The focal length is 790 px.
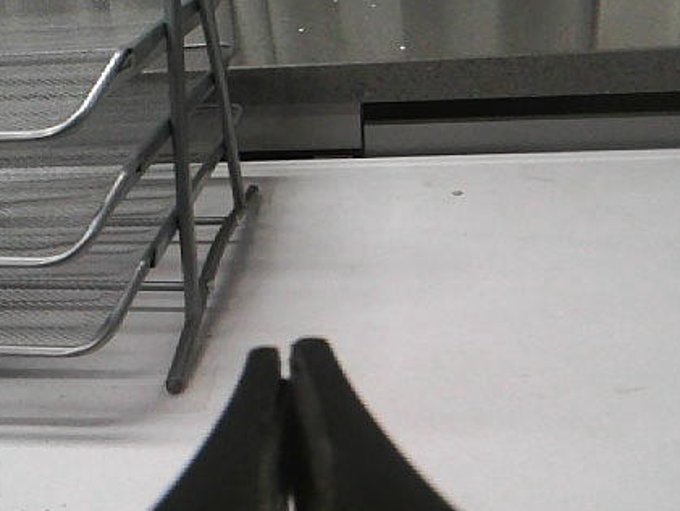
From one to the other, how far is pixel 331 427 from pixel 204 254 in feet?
1.631

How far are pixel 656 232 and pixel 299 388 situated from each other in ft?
1.806

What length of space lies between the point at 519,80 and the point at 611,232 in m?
0.176

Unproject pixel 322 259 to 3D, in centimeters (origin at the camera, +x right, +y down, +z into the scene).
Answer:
(-1.3, 0.3, 58.2)

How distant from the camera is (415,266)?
0.569m

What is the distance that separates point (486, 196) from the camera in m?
0.661

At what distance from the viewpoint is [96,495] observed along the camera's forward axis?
38.4 centimetres

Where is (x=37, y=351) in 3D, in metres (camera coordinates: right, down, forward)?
(-0.158, 0.050, 0.412)

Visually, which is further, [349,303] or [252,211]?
[252,211]

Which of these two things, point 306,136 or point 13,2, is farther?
point 306,136

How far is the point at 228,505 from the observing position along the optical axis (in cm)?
7.5

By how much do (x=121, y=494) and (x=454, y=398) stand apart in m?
0.177

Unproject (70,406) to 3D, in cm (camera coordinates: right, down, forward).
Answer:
(-15.0, 8.4, 44.3)

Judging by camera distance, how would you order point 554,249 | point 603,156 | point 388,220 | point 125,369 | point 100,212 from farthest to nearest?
point 603,156
point 388,220
point 554,249
point 125,369
point 100,212

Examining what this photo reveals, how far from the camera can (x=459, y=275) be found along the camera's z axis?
553 mm

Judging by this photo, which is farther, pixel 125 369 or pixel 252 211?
pixel 252 211

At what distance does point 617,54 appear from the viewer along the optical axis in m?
0.686

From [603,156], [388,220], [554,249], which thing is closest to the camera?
[554,249]

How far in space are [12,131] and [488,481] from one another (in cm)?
28.0

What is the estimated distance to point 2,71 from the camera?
500 millimetres

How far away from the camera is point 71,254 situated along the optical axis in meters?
0.378

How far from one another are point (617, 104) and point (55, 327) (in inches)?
20.29

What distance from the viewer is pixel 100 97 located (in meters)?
0.380
